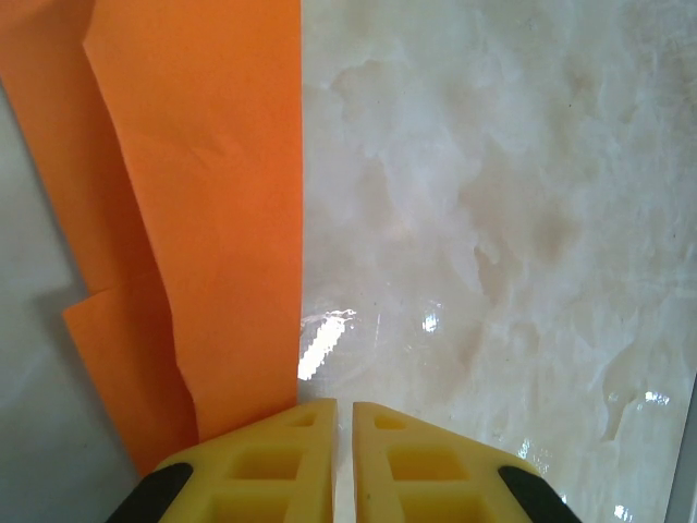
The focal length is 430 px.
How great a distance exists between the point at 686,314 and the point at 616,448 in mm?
104

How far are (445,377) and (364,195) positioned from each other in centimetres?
5.6

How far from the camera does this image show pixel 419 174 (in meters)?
0.12

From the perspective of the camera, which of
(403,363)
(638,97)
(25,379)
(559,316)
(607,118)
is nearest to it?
(25,379)

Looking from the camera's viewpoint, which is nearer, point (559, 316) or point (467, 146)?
point (467, 146)

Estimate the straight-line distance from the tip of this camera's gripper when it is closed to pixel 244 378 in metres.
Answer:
0.03

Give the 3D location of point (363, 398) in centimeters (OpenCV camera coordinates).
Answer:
(0.5, 3.2, 10.3)

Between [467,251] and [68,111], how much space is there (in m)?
0.10

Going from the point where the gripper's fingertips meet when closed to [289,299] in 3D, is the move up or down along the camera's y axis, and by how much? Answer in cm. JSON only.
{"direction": "up", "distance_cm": 2.7}

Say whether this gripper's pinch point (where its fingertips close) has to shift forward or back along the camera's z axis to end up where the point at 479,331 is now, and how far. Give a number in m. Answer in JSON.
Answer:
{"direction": "forward", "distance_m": 0.036}

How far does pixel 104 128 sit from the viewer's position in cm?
7.2

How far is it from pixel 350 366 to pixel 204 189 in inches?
2.04

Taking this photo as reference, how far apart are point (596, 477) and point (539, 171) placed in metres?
0.12

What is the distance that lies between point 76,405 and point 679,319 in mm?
271

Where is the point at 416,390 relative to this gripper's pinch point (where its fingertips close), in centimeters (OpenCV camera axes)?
(1.9, -0.1, 2.0)

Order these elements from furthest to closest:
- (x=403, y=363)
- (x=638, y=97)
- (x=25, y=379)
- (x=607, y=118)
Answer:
1. (x=638, y=97)
2. (x=607, y=118)
3. (x=403, y=363)
4. (x=25, y=379)

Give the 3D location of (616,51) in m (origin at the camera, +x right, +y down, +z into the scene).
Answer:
(0.128, -0.099, 0.197)

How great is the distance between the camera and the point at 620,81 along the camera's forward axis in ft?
0.65

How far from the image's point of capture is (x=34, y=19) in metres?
0.07

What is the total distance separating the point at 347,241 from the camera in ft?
0.34

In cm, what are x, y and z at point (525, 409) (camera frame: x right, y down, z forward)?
(6.1, 4.8, 14.1)

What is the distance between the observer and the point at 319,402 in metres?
0.09

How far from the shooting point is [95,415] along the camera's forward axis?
0.234ft

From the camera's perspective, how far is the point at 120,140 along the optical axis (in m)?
0.07

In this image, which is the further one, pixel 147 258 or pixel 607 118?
pixel 607 118

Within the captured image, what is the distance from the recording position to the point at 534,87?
154 mm

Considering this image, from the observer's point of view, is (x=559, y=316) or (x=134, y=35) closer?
(x=134, y=35)
